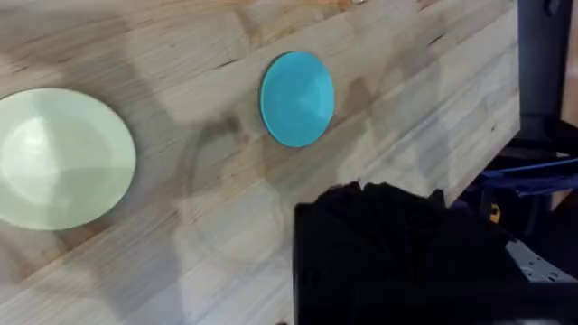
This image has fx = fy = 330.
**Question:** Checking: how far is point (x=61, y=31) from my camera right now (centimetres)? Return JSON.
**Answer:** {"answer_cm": 26.2}

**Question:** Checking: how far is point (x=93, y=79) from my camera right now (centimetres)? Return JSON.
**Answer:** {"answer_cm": 28.0}

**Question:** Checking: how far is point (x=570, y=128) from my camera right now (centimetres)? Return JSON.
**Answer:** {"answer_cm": 135.9}

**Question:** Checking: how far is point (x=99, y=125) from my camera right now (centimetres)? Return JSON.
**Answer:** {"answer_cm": 28.3}

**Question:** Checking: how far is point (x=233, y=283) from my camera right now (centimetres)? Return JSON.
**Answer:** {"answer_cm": 40.1}

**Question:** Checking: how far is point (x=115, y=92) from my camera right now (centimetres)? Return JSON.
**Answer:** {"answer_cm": 29.1}

